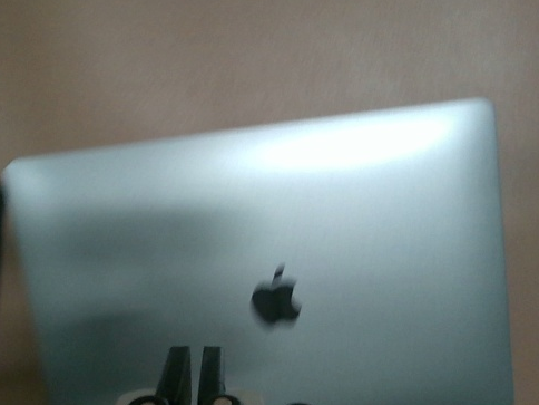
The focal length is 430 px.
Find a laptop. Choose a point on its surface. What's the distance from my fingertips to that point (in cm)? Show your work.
Where the fingertips would meet: at (196, 372), depth ≈ 16.4 cm
Laptop: at (327, 248), depth ≈ 27.1 cm
Ahead = object depth - fingertip depth = 27.1 - 16.4 = 10.7 cm
Right of the fingertips ≈ 7.6 cm
Down from the fingertips ≈ -3.8 cm
Distance = √(ahead² + right² + down²) = √(10.7² + 7.6² + (-3.8)²) = 13.7 cm
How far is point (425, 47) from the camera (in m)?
0.267
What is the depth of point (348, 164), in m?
0.267
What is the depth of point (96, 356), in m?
0.273
